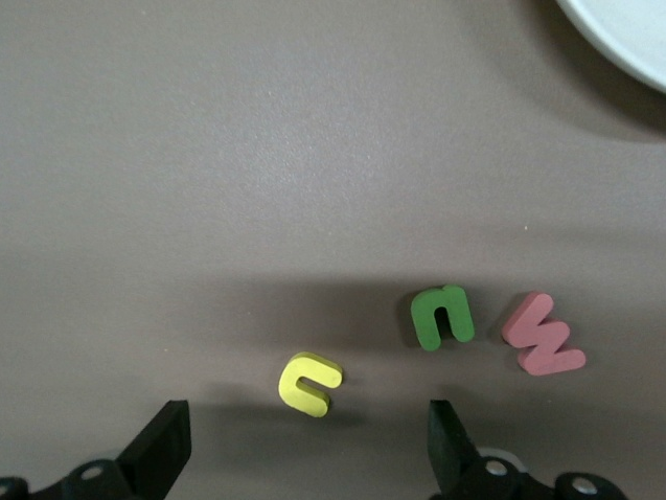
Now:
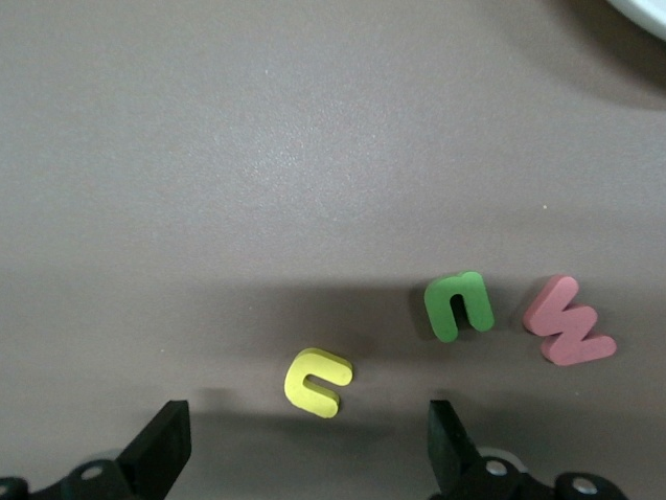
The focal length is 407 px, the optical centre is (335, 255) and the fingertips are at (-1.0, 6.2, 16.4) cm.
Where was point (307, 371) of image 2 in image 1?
[300, 373]
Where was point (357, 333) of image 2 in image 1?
[347, 338]
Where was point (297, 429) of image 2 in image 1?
[290, 425]
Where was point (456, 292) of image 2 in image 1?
[440, 305]
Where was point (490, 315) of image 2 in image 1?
[471, 327]
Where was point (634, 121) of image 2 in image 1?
[611, 151]
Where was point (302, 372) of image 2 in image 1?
[295, 375]
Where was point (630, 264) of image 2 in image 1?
[603, 283]
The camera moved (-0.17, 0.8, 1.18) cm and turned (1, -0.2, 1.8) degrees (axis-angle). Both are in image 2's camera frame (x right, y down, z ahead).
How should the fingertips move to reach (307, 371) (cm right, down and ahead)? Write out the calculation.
In image 1: (300, 373)
Lens distortion: small
Corrected for the turn = (300, 373) rotated by (-1, 0.2, -1.8) degrees = (305, 382)
Disparity in y = 382 - 371 = 11 px
Pixels from centre = 382 - 255 = 127 px
Depth = (focal length * move down - pixels from centre * move ahead) / disparity = (407 * 0.8 - 127 * 1.18) / 11 = (325.6 - 149.86) / 11 = 175.74 / 11 = 16.0 cm
Right of the camera = (x - centre x) * depth / focal length = (307 - 335) * 16.0 / 407 = -1.1 cm
Down from the camera = (y - centre y) * depth / focal length = (371 - 255) * 16.0 / 407 = 4.6 cm
From the fingertips = (right, down, depth) - fingertips = (-1.1, 4.6, 16.0) - (-1.0, 6.2, 16.4) = (-0.1, -1.6, -0.4) cm
Would closing now pinch that exact spot? maybe
